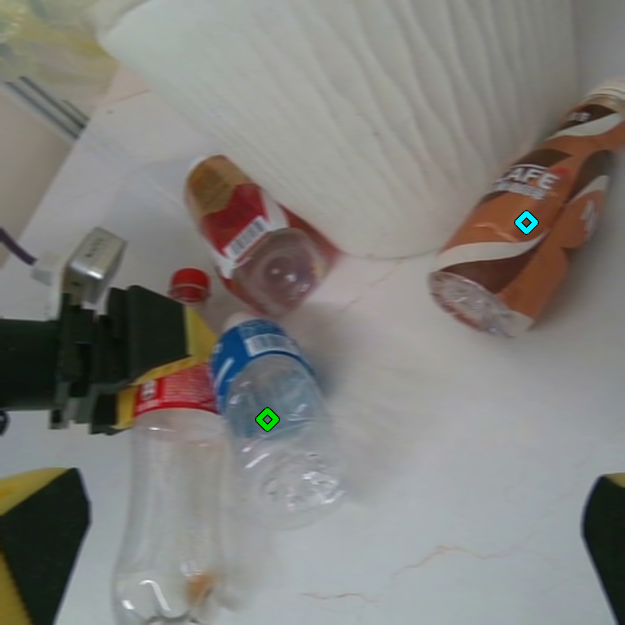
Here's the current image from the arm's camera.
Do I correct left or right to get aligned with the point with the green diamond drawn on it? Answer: Left, judging by the image.
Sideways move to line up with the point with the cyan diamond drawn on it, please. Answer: Roughly 9.3 centimeters to the right for the point with the cyan diamond drawn on it.
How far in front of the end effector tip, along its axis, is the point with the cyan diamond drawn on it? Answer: The point with the cyan diamond drawn on it: 17.3 centimeters.
